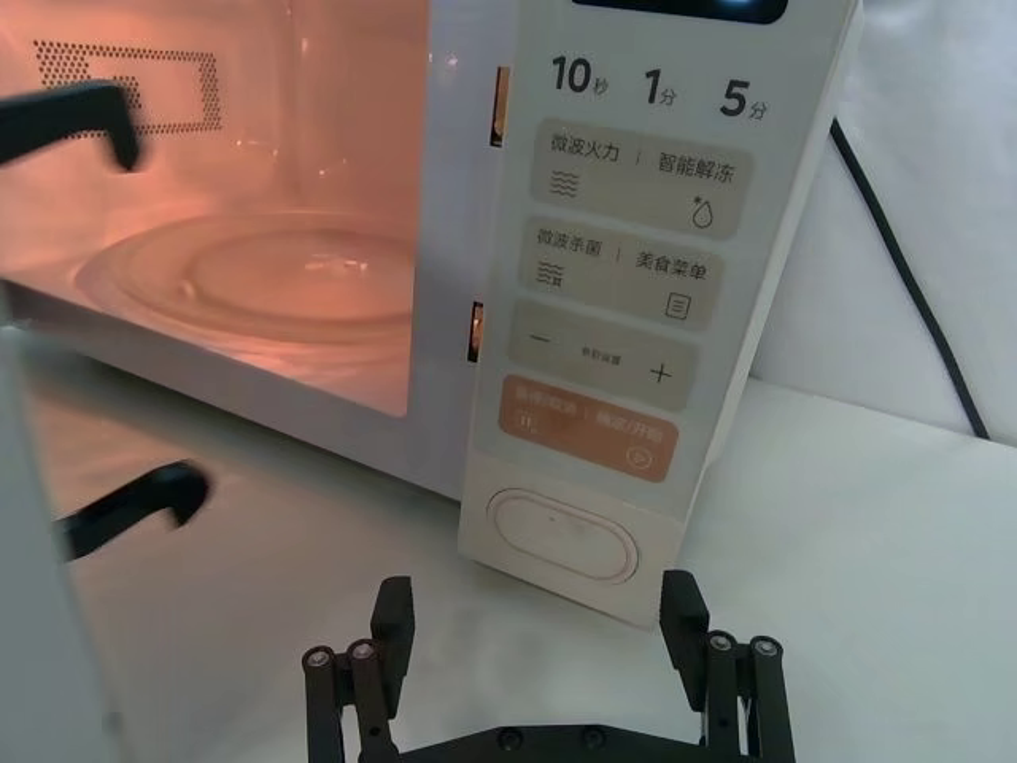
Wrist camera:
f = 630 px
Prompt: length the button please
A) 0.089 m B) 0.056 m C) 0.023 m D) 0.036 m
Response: B) 0.056 m

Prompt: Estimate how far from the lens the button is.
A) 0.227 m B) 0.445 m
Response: A) 0.227 m

